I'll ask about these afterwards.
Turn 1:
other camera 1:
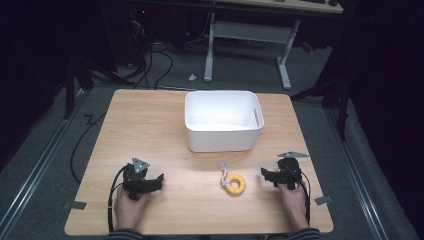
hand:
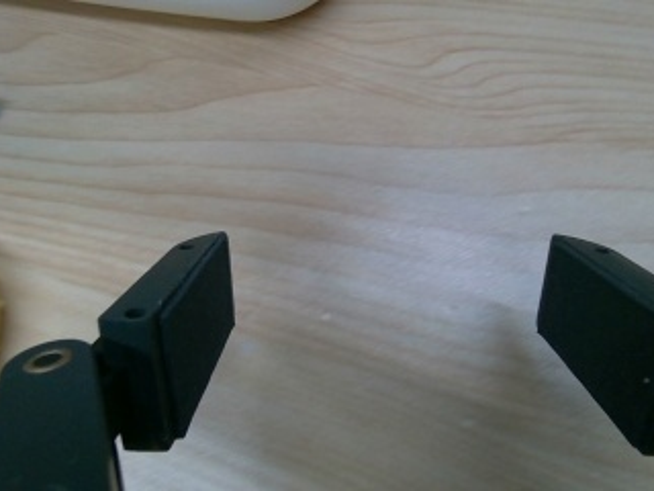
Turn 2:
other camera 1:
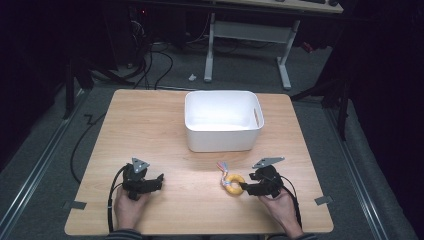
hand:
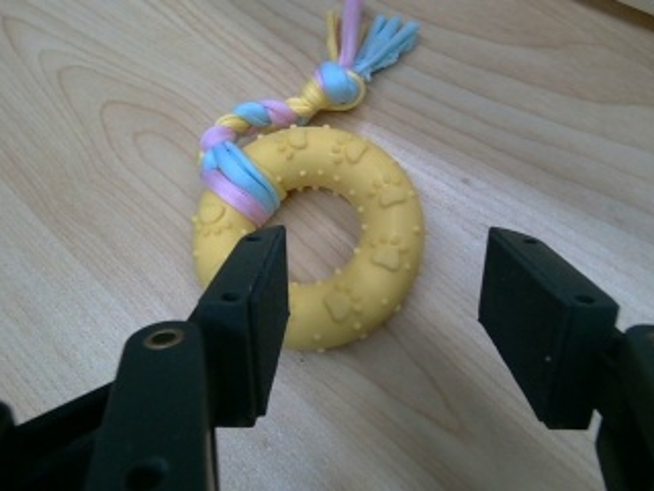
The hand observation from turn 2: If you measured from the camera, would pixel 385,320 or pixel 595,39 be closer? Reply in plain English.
Pixel 385,320, by the look of it.
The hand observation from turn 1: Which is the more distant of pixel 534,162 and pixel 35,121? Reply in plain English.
I think pixel 35,121.
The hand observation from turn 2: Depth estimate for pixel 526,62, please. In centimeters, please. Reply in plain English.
Depth: 15.4 cm.
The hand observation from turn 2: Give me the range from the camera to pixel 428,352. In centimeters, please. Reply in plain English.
About 12.9 cm.
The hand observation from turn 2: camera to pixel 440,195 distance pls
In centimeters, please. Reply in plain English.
Depth: 14.3 cm.
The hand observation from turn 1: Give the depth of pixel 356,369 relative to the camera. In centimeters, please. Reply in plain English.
About 11.2 cm from the camera.
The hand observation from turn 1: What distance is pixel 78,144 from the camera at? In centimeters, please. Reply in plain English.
15.0 cm or so.
